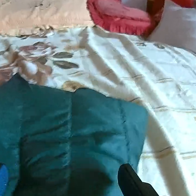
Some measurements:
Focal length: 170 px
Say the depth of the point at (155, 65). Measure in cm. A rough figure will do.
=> 42
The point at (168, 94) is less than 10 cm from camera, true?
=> no
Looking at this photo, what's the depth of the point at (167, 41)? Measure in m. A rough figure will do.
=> 0.71
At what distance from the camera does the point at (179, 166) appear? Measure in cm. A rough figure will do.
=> 19
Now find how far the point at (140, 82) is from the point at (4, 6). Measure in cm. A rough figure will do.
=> 87
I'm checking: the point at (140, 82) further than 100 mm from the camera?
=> yes
